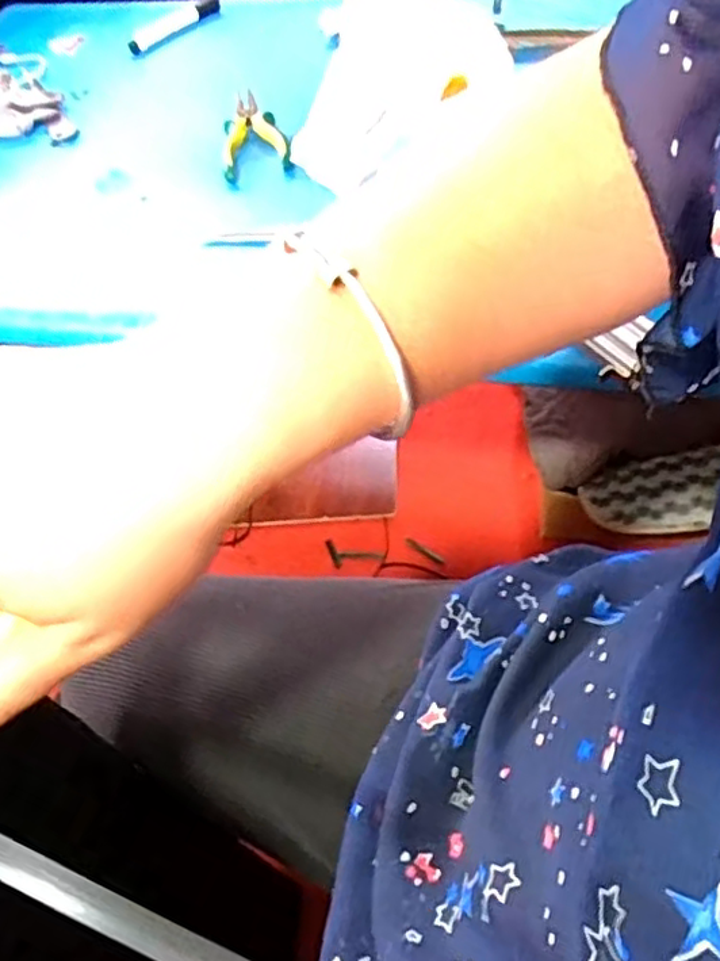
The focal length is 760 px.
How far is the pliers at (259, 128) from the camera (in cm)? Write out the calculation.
Edges: (249, 91), (231, 183)
Actual size across the view: about 9.5 cm
Size in pixels = sqrt((249 - 231)^2 + (183 - 91)^2) = 94 px
Depth = focal length * actual size / size in pixels = 760 * 9.5 / 94 = 76.8 cm
